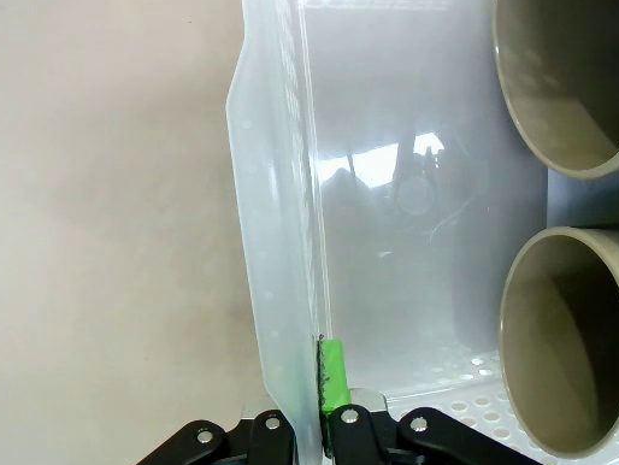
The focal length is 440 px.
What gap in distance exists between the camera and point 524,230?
0.596ft

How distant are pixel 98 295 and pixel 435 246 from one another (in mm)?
155

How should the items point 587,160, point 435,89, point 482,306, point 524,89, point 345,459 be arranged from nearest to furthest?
1. point 345,459
2. point 587,160
3. point 524,89
4. point 435,89
5. point 482,306

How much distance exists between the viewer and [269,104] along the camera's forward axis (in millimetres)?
93

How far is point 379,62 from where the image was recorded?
164mm

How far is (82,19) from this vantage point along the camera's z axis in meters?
0.155

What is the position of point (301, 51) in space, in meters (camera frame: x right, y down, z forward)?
(-0.003, -0.071, 0.160)

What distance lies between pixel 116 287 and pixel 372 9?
0.164 metres

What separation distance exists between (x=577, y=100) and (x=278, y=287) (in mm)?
133

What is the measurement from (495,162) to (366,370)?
112 millimetres

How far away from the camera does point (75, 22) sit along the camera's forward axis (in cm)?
15.5

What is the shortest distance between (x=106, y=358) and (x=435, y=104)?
0.194 meters

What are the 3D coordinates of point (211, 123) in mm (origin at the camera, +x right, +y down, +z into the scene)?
(-39, -44, 169)

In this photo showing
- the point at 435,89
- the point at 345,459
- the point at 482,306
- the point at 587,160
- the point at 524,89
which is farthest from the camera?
the point at 482,306

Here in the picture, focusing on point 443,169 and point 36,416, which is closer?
point 443,169

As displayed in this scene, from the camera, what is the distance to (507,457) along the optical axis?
0.277 ft

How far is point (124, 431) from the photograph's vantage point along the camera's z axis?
209 millimetres

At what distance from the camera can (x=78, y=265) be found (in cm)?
18.3

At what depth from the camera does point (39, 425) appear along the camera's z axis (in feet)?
0.688

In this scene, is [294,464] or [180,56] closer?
[294,464]

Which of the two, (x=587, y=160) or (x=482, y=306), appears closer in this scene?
(x=587, y=160)

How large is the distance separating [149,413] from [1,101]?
0.569 feet

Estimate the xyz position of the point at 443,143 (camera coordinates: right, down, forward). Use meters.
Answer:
(0.056, -0.037, 0.173)
